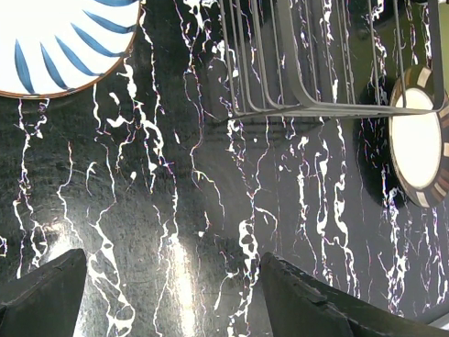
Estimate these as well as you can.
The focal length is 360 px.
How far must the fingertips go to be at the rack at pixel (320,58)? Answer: It measures 424 mm.
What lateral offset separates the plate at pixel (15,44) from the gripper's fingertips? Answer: It comes to 119 mm to the left.
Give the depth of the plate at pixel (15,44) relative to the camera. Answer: Looks like 259 mm.
